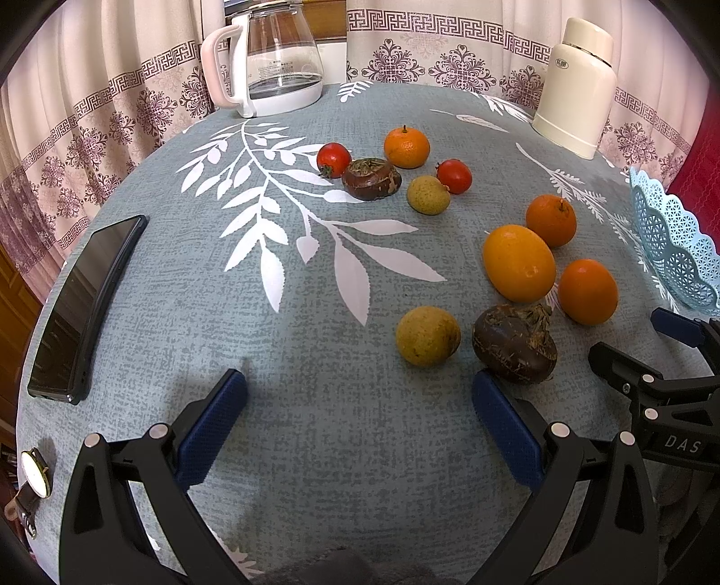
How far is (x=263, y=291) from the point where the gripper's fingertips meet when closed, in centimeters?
6.2

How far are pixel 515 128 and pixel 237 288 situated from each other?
425 millimetres

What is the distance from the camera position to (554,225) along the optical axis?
0.15 meters

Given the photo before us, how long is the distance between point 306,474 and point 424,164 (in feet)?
0.79

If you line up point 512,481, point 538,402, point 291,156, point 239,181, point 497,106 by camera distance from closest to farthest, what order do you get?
point 512,481 < point 538,402 < point 239,181 < point 291,156 < point 497,106

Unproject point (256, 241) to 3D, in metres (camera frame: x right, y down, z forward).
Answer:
(-0.063, -0.033, 0.164)

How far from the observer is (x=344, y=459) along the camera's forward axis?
0.300 ft

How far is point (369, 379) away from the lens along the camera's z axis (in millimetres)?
112

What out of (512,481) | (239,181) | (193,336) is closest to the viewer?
(512,481)

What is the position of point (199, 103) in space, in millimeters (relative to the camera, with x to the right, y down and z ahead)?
(-350, -423, 428)

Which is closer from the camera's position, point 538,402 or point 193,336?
point 538,402

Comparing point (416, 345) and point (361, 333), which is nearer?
point (416, 345)

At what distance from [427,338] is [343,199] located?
124 mm

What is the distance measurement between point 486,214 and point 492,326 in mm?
115

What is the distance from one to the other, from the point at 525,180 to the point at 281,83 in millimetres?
383

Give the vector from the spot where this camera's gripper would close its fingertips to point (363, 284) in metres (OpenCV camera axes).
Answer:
(0.003, -0.040, 0.012)

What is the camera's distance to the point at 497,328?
98 millimetres

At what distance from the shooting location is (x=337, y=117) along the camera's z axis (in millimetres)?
294

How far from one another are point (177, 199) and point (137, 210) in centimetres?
5.3

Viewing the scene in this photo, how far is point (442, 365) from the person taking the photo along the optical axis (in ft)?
0.38

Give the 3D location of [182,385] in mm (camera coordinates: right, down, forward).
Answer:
(-82, 43, 106)

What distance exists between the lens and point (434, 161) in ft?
0.74

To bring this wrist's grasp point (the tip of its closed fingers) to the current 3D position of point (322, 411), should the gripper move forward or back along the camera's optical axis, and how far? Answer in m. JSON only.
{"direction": "back", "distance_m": 0.027}

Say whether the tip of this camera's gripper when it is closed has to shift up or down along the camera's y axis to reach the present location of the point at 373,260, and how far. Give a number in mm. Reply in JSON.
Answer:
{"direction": "up", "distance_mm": 54}

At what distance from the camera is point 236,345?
4.76 inches

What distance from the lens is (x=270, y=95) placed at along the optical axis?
0.32 meters

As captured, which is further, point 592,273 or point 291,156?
point 291,156
